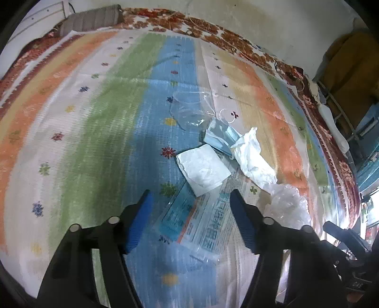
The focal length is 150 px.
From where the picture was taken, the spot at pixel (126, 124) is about 213 millimetres away.
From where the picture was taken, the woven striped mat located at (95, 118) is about 196 millimetres away.
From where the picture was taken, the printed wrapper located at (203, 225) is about 163 millimetres away.
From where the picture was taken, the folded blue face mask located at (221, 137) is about 226 millimetres away.
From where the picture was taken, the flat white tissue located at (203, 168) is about 201 millimetres away.
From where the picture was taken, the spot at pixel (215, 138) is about 233 millimetres away.
